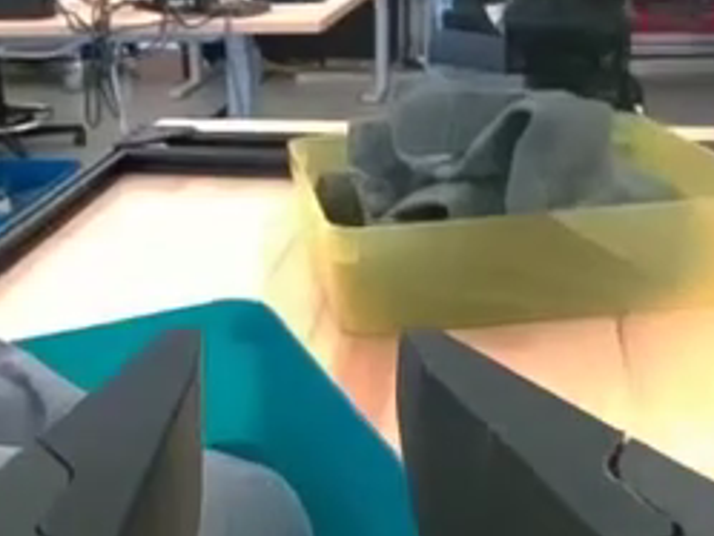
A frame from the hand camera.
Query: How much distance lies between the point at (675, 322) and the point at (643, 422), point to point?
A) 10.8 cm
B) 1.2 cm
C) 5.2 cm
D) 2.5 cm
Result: A)
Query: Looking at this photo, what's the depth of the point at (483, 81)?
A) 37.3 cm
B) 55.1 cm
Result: B)
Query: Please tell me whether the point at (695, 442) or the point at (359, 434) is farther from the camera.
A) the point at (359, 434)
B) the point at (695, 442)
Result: B)
